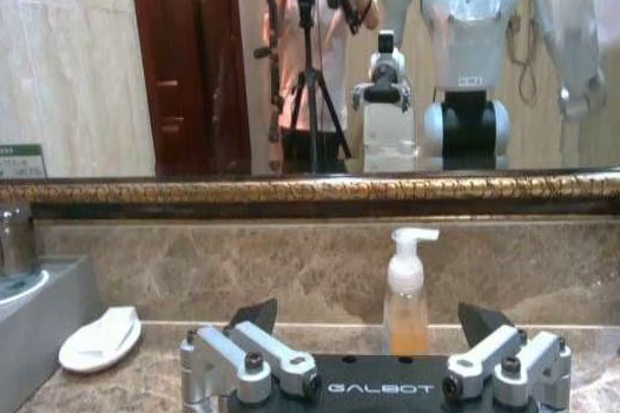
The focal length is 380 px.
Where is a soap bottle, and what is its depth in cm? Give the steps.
Location: (406, 309)
Opposite edges: (386, 290), (424, 293)
Size in the image = sqrt((424 - 386)**2 + (293 - 290)**2) = 38 px
Real size ~ 4.3 cm
Depth = focal length * real size / size in the image = 380 * 4.3 / 38 = 43.0 cm
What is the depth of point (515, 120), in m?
2.638
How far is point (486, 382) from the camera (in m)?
0.122
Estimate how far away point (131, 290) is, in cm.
60.0
